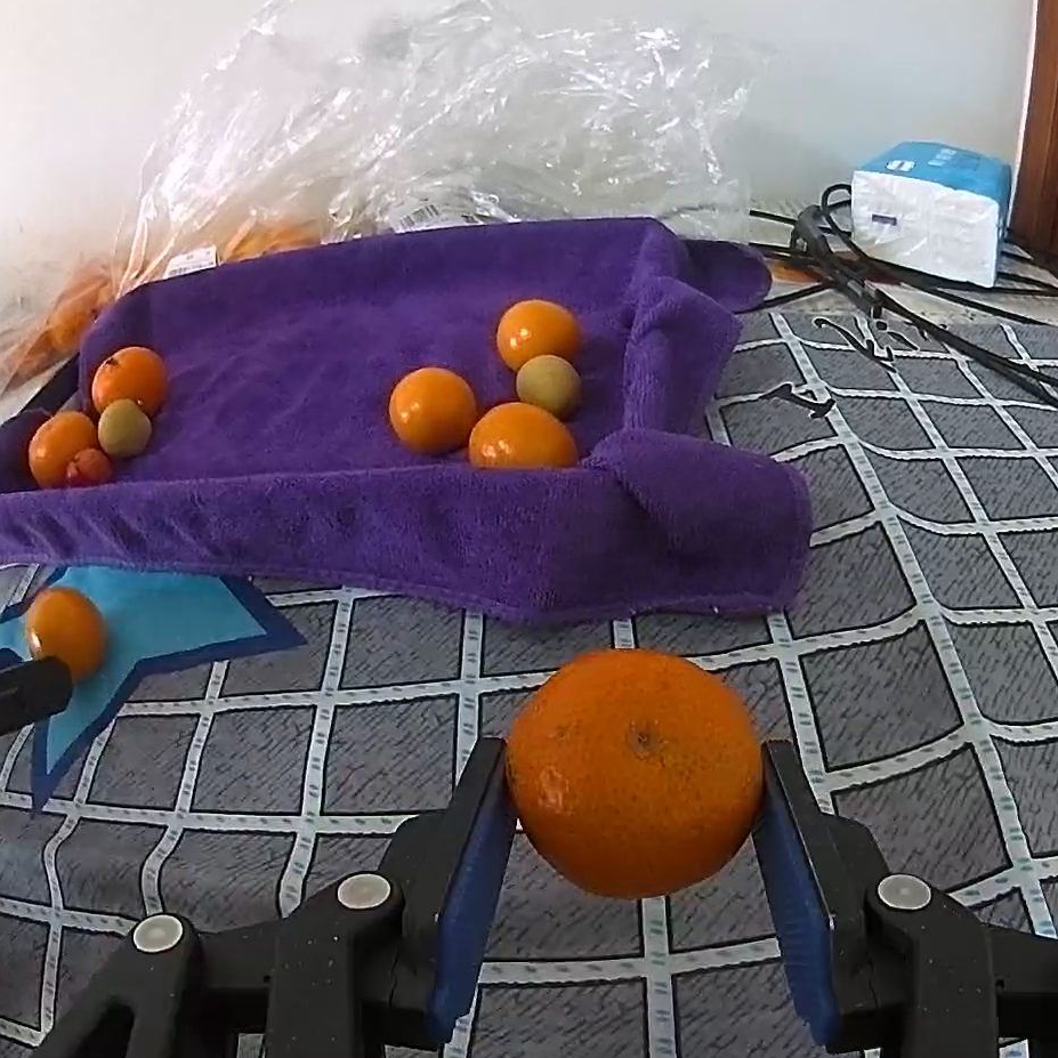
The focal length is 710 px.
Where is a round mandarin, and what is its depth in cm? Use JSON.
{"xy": [64, 623], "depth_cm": 17.6}
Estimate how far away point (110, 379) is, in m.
0.259
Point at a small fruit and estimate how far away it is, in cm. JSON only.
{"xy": [534, 325], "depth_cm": 25.9}
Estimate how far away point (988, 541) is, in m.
0.208
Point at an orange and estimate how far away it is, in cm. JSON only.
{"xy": [635, 778], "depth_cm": 9.8}
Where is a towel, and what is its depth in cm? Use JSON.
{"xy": [654, 516], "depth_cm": 18.5}
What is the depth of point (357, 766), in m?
0.169
